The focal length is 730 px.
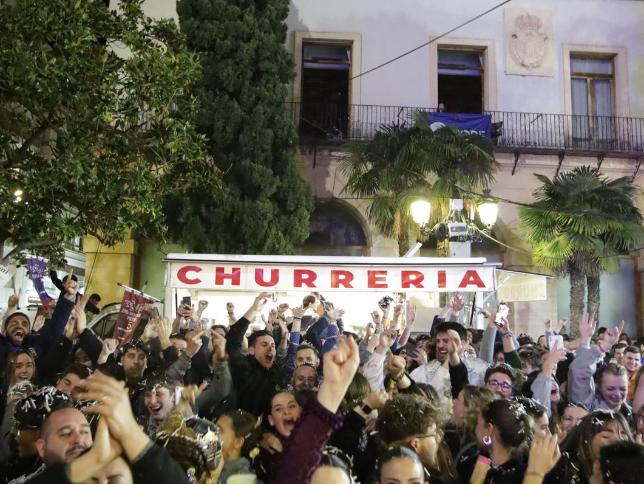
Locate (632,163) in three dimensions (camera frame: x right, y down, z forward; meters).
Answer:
(9.49, -2.39, 22.83)

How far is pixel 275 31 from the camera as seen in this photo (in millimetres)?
20033

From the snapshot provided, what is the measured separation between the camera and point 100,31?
40.8 ft

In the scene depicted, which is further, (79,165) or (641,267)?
(641,267)

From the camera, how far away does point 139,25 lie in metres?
20.8

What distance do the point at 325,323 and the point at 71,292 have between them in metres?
3.33

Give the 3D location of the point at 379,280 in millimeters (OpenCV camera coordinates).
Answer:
(841, 565, 10913)

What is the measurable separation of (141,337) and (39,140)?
976 centimetres

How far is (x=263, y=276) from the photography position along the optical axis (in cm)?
1099

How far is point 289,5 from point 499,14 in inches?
284

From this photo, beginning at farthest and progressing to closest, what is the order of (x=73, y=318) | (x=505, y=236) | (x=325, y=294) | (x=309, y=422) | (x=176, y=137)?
1. (x=505, y=236)
2. (x=176, y=137)
3. (x=325, y=294)
4. (x=73, y=318)
5. (x=309, y=422)

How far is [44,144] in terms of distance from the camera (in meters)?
13.3

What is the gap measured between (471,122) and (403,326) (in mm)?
14475

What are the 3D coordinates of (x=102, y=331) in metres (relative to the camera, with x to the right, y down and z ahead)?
(-4.56, 1.86, 14.98)

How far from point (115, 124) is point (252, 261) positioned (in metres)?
4.37

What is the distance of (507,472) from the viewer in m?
3.61

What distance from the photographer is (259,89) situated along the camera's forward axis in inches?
747

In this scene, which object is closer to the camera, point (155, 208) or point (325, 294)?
point (325, 294)

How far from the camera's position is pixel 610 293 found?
22.9m

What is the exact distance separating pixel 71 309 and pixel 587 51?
837 inches

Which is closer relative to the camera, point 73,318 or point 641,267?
point 73,318

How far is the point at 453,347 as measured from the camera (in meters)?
6.38

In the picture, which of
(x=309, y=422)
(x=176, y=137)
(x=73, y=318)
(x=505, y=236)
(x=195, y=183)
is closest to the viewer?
(x=309, y=422)
